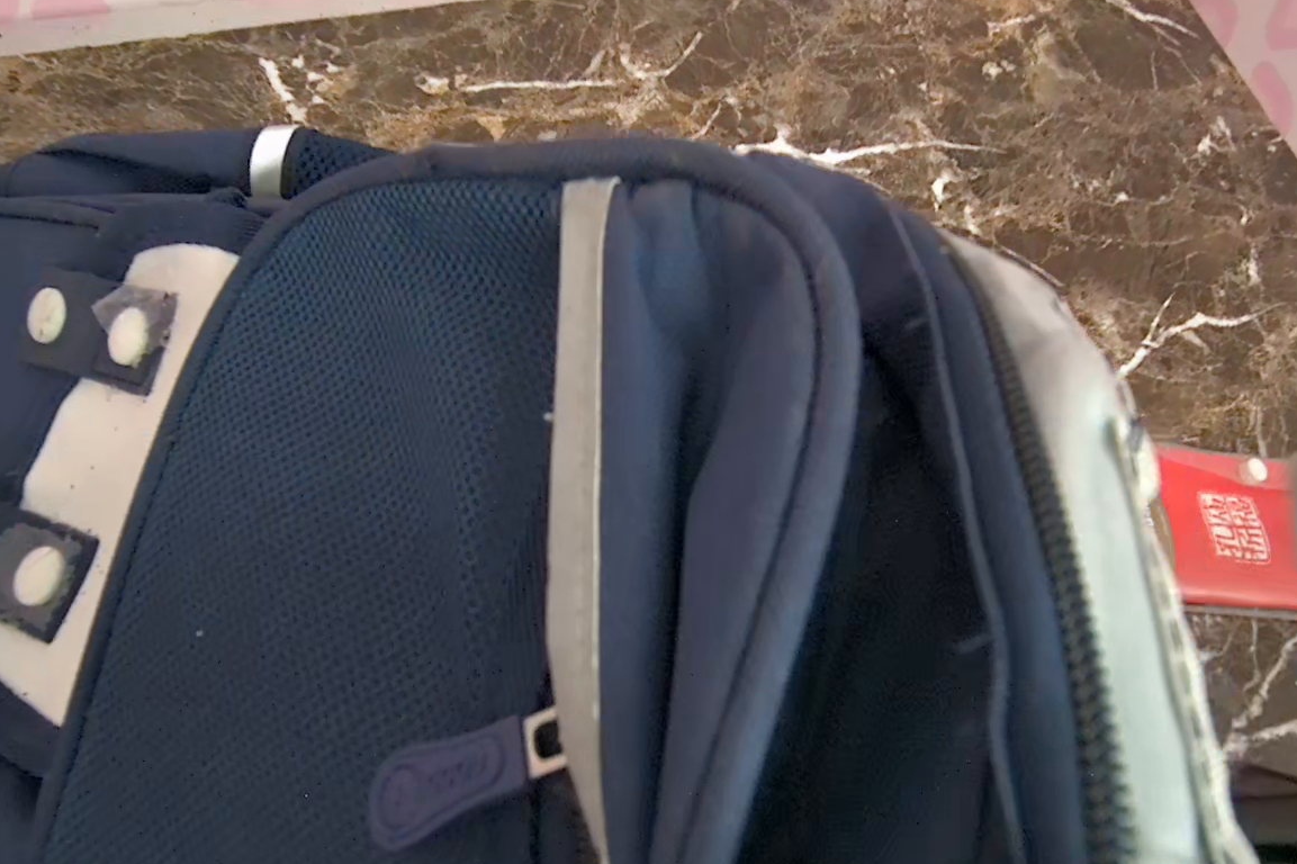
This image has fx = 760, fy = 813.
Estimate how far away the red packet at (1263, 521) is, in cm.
39.5
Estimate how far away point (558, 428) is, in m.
0.105
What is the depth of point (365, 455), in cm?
13.4
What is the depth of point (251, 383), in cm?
14.1
